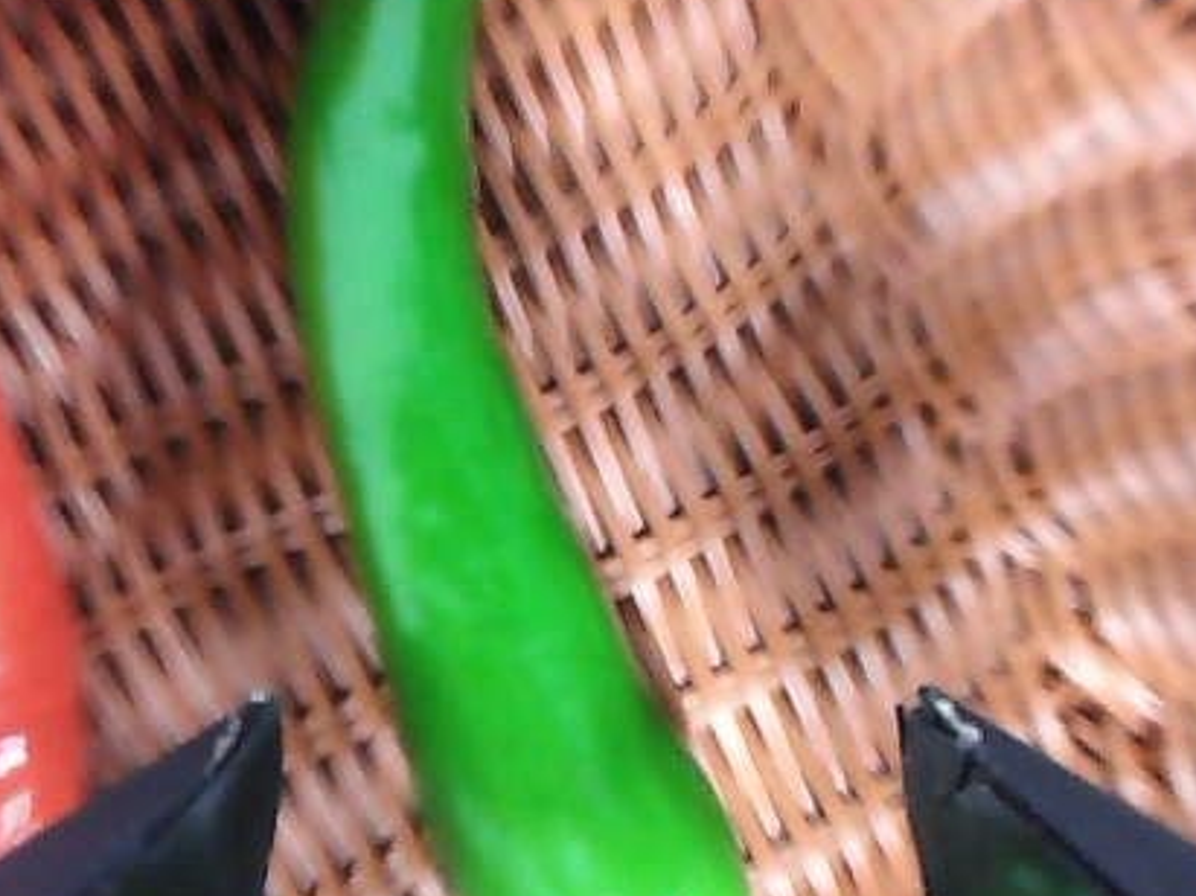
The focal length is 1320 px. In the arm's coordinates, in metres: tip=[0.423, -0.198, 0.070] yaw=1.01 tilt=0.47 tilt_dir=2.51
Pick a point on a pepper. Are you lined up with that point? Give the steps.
Pepper: pixel (475, 528)
Going straight down, the gripper lands at: (594, 728)
Offset right in the image: about -0.012 m
Offset up in the image: about 0.022 m
Image right, in the arm's axes = (cos(yaw), sin(yaw)) = (cos(1.01), sin(1.01)) = (0.532, 0.847)
Image up, in the arm's axes = (-sin(yaw), cos(yaw)) = (-0.847, 0.532)
Move = offset right * image right + offset up * image up = -0.012 * (0.532, 0.847) + 0.022 * (-0.847, 0.532) = (-0.025, 0.002) m
Goal = tip + move = (0.423, -0.198) + (-0.025, 0.002) = (0.398, -0.196) m
Distance to move = sqrt((-0.025)^2 + 0.002^2) = 0.025 m
Lined up (within 0.02 m)? 0.025 >= 0.02, so no
